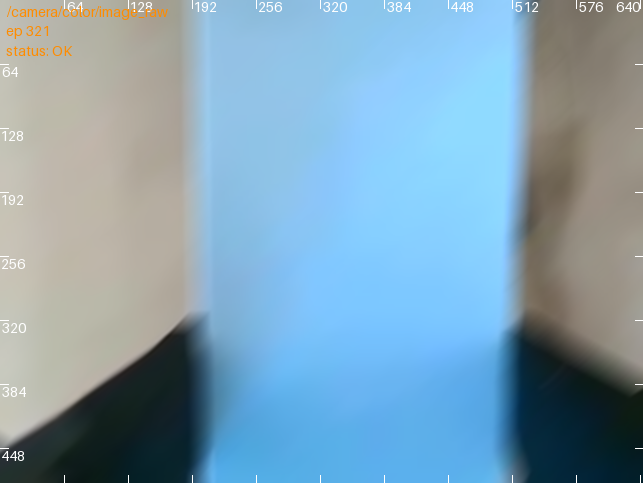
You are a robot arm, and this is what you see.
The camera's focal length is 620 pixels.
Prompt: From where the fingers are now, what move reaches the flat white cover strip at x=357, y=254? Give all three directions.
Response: left 0.2 cm, up 2.3 cm and back 1.0 cm

